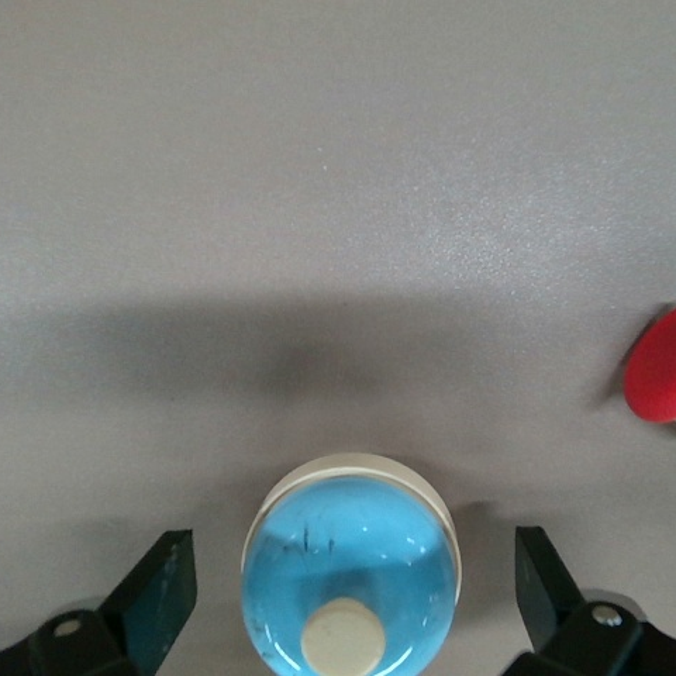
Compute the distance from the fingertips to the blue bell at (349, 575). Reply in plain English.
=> About 3.1 cm from the blue bell at (349, 575).
